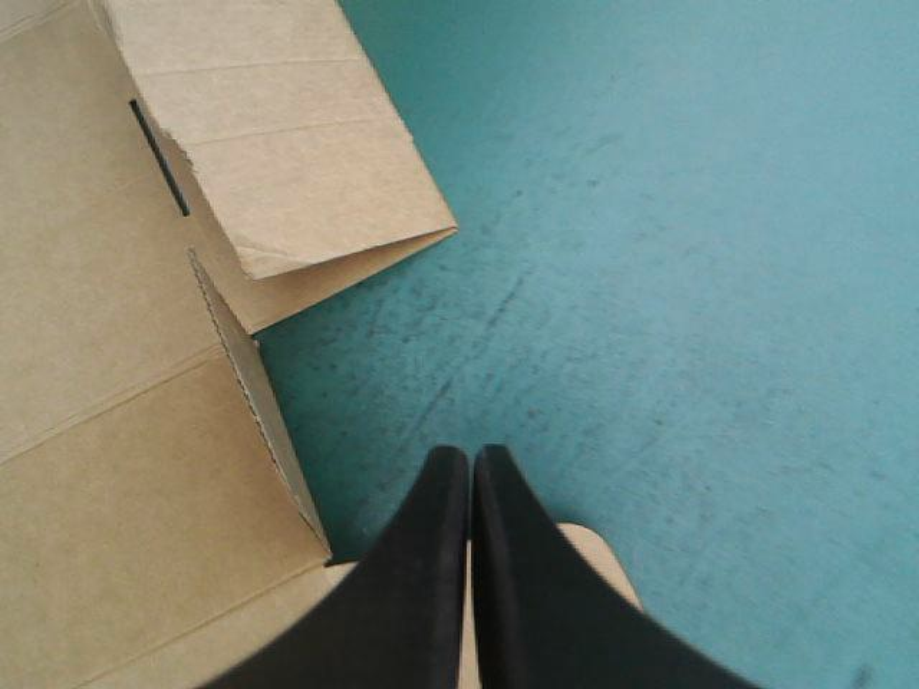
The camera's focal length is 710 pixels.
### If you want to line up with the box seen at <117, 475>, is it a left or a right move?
left

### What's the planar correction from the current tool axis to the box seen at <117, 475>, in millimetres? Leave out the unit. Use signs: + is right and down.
(-144, 97)

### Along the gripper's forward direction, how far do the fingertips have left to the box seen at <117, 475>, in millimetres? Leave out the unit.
152

